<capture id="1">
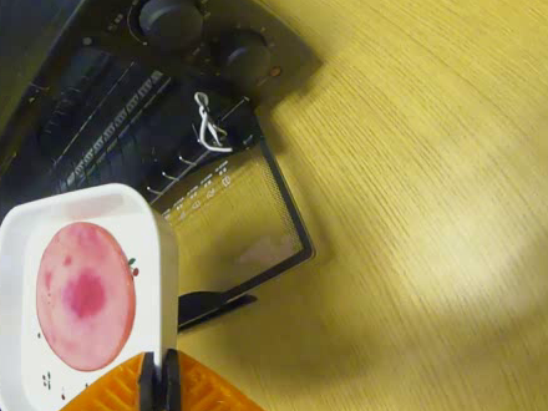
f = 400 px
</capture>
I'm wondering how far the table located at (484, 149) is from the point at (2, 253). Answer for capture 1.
0.300 metres
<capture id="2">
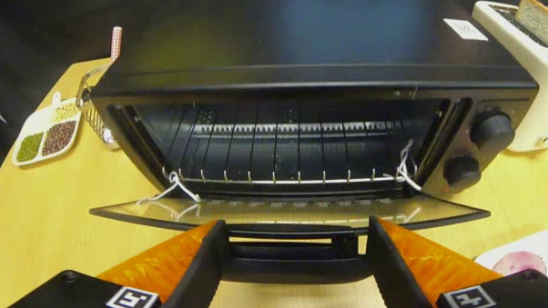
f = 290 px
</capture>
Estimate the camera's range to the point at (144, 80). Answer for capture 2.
0.181 metres
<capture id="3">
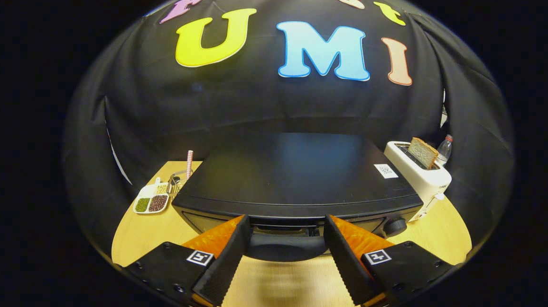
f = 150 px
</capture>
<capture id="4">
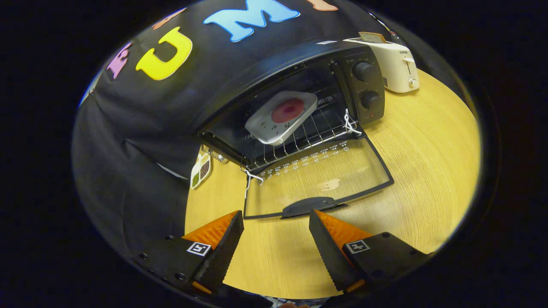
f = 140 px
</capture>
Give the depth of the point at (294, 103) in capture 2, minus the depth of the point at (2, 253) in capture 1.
-0.026 metres
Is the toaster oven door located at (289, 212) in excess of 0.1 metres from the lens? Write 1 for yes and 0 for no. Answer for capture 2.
1
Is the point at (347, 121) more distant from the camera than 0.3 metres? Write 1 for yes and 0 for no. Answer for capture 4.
0
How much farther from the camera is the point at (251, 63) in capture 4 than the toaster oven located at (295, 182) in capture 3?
0.272 metres
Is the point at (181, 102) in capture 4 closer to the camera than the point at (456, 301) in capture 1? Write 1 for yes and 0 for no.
0
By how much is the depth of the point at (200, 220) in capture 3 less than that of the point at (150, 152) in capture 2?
0.089 metres
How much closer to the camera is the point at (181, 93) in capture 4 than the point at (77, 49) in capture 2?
0.091 metres
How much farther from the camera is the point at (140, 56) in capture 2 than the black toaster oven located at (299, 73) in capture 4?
0.059 metres
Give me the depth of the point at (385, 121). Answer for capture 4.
0.220 metres
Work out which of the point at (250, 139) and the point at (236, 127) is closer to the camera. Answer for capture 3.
the point at (250, 139)
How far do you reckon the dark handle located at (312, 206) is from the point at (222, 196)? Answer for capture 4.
0.249 metres
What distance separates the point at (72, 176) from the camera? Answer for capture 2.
0.353 metres
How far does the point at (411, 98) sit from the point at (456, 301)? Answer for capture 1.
0.153 metres
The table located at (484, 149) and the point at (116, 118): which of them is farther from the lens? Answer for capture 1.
the point at (116, 118)
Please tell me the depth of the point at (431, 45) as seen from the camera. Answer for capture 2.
0.180 metres
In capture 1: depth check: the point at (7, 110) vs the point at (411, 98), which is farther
the point at (411, 98)
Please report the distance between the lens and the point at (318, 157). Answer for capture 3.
0.228 metres
